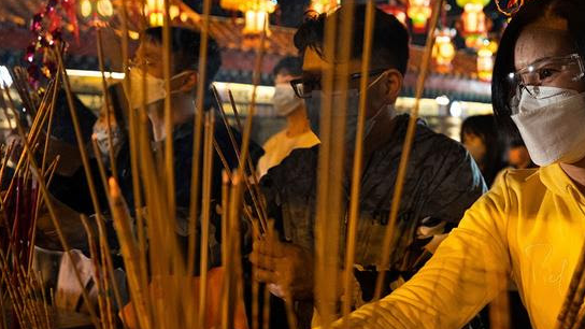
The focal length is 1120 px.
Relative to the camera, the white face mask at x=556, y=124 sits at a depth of 1.38 m.
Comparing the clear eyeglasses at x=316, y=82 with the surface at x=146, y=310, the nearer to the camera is the surface at x=146, y=310.
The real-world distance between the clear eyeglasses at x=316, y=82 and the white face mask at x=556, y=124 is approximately 0.54 m.
